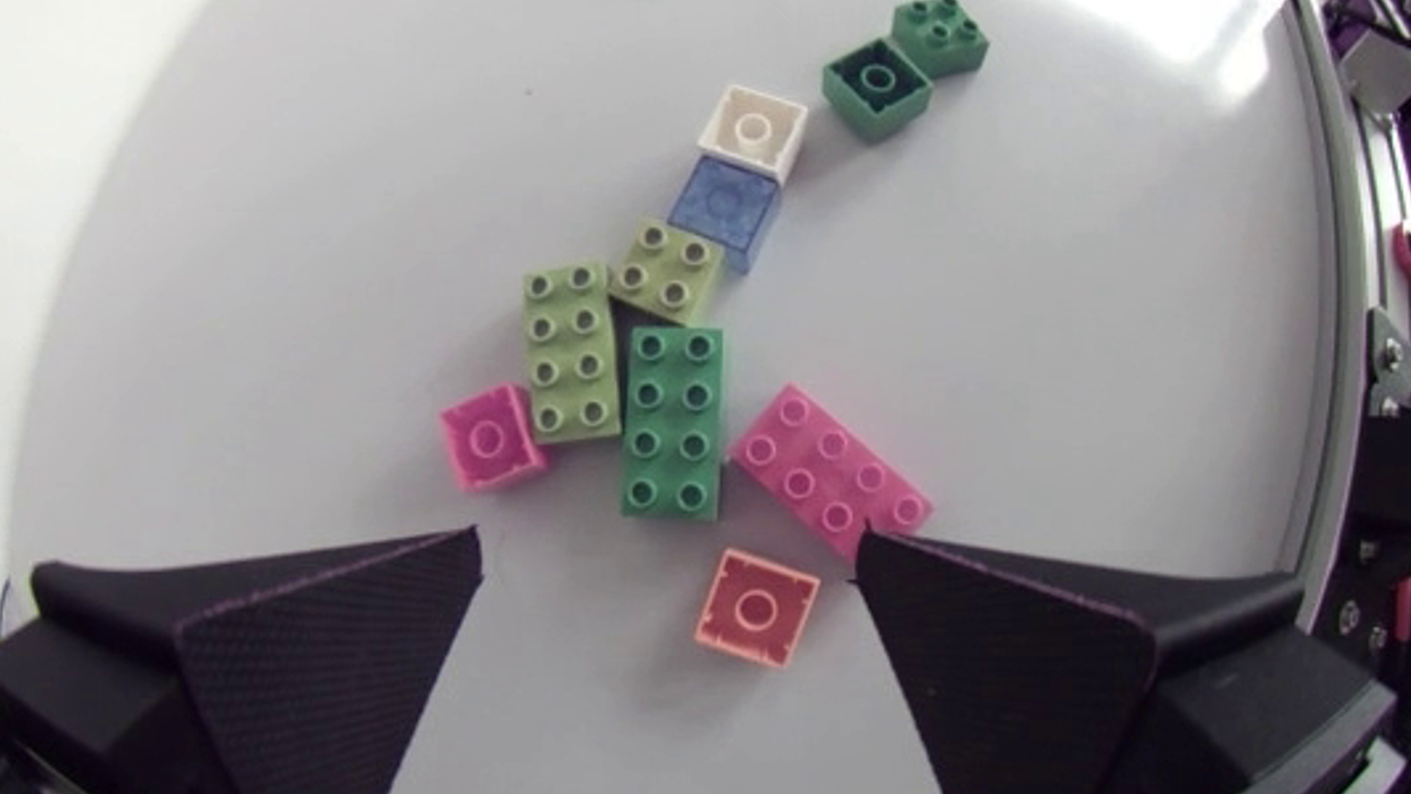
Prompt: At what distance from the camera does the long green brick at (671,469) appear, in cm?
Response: Approximately 19.0 cm

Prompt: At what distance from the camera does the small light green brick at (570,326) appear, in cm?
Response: Approximately 20.6 cm

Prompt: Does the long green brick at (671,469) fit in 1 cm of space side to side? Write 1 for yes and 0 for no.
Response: 0

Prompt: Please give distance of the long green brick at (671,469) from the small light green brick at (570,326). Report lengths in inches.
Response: Approximately 2.4 in

